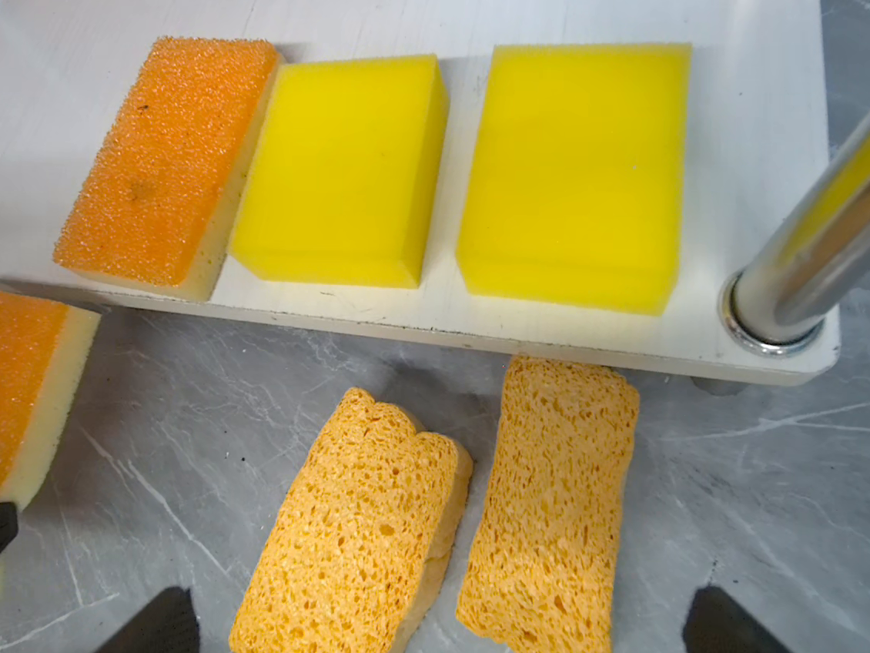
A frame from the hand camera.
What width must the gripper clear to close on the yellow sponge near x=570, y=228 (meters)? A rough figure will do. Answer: 0.07 m
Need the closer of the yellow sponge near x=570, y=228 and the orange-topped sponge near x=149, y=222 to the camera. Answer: The yellow sponge
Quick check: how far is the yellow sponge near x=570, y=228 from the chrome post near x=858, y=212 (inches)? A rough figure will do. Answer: 3 in
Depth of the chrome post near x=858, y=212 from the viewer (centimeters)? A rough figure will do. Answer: 11 cm
